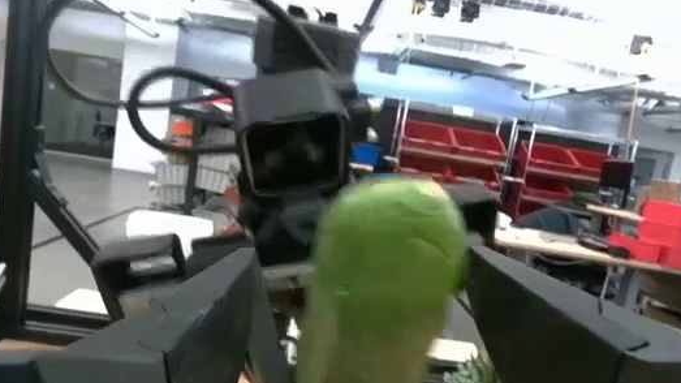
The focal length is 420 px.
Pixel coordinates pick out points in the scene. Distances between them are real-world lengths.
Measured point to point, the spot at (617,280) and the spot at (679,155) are 2.71 meters apart.
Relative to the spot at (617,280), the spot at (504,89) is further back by 1.85 meters.
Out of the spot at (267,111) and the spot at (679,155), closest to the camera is the spot at (267,111).
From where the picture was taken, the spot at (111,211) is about 3.94 meters away.
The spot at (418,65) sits 4.66 meters from the camera.
